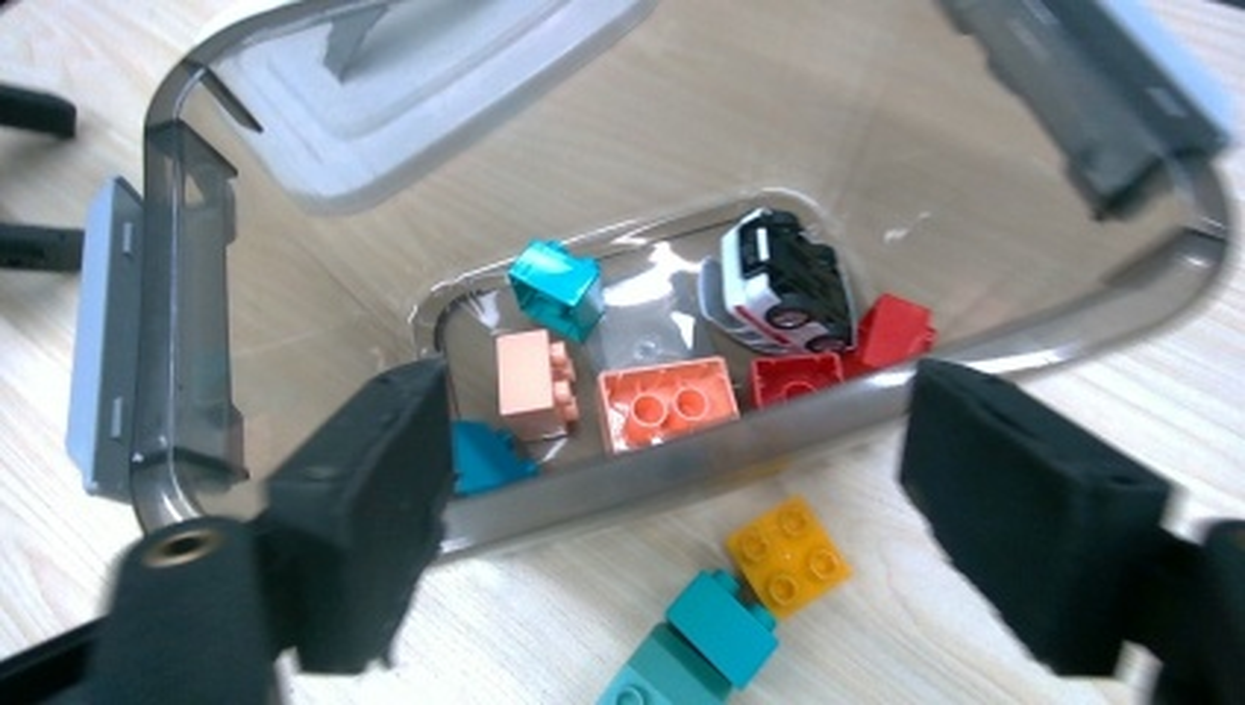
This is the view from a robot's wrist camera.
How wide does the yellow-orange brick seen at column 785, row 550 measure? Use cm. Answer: 3.1 cm
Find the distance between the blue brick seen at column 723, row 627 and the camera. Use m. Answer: 0.197 m
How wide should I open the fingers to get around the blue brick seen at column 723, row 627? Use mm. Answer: 19 mm
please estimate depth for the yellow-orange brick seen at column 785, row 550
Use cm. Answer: 21.6 cm
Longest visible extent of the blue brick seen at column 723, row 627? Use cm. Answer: 3.2 cm
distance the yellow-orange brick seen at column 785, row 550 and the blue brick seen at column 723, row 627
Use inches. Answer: 1.4 in
